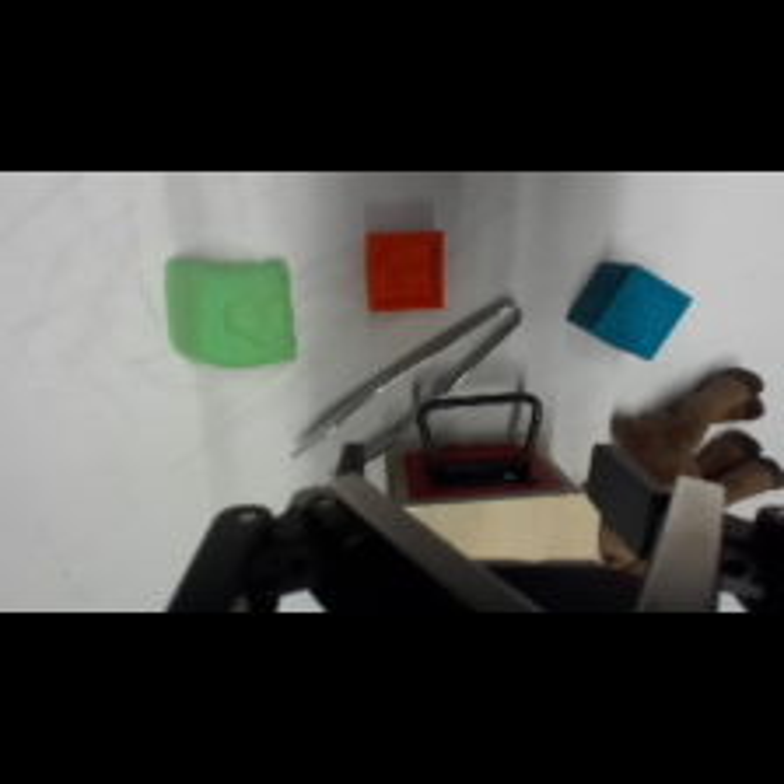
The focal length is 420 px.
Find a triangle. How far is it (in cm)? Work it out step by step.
Location: (229, 309)
Edges: (169, 313), (292, 313)
Apparent size = 292 − 169 = 123 px
Real size ≈ 9.3 cm
Distance from the camera = focal length × real size ÷ apparent size = 420 × 9.3 ÷ 123 = 31.8 cm
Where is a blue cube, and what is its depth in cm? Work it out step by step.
Location: (628, 309)
Edges: (585, 282), (666, 331)
Apparent size = √((666 − 585)² + (331 − 282)²) = 95 px
Real size ≈ 7.5 cm
Distance from the camera = focal length × real size ÷ apparent size = 420 × 7.5 ÷ 95 = 33.2 cm
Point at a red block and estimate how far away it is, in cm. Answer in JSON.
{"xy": [404, 271], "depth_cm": 30.9}
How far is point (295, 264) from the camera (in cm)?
35.0
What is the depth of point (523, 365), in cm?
38.5
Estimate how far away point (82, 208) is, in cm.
33.0
